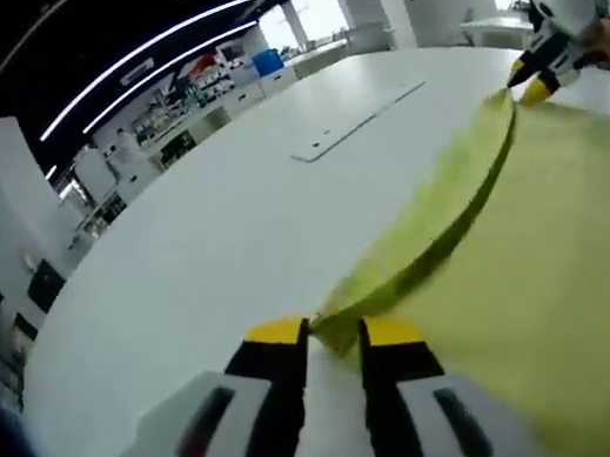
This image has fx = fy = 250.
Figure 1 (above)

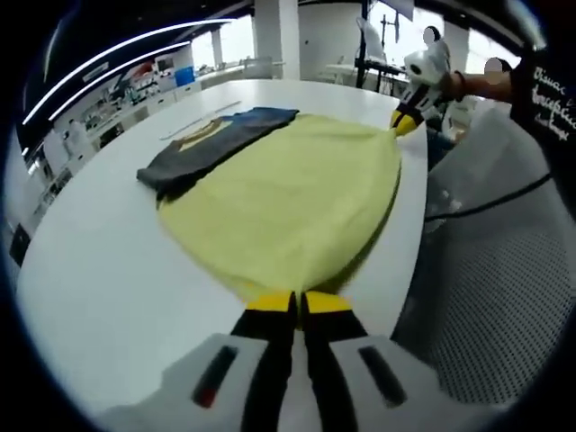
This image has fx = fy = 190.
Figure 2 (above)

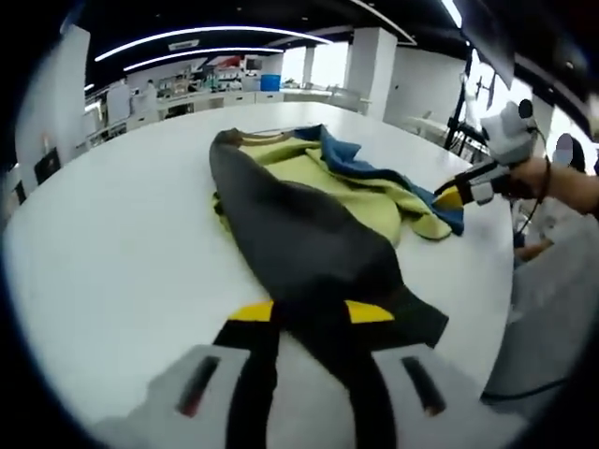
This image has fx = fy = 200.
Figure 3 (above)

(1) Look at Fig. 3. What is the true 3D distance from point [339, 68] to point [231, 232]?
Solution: about 600.9 cm
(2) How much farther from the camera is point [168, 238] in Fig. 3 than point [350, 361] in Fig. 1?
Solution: 3.6 cm
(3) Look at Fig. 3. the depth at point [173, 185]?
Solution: about 23.2 cm
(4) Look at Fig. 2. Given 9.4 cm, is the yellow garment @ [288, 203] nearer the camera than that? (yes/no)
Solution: no
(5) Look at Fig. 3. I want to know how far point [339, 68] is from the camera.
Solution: about 430.2 cm
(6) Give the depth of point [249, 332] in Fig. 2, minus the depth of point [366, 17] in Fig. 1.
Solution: -304.9 cm
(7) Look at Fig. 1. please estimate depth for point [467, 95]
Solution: about 27.3 cm
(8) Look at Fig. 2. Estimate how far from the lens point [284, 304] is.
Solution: about 9.2 cm
